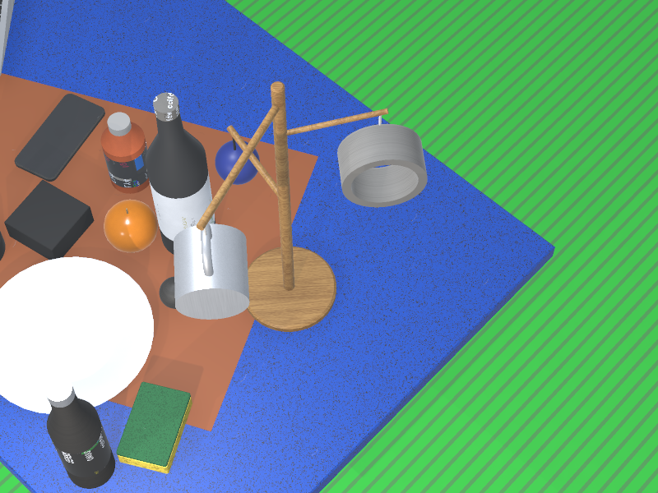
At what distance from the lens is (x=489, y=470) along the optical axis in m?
2.49

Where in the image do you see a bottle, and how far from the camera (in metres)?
(78,435), 1.525 metres

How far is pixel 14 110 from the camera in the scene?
1945 millimetres

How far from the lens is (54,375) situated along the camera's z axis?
5.659ft

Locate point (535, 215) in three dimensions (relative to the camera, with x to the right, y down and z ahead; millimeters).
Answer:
(427, -64, 2775)

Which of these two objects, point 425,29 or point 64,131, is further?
point 425,29

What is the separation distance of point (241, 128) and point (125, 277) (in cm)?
29.4

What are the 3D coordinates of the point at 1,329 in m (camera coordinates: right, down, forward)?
(-0.429, 0.109, 1.751)

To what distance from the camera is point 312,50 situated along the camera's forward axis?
9.834ft

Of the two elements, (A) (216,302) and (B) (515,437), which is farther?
(B) (515,437)

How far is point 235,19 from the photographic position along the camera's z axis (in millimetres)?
2031

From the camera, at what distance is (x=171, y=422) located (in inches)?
65.48

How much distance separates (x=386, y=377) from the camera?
1728mm

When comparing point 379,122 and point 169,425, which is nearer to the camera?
point 379,122

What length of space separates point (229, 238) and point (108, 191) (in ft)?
1.67

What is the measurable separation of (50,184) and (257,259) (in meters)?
0.30

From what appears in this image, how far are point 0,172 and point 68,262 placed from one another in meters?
0.19

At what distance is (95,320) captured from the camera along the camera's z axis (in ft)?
5.79
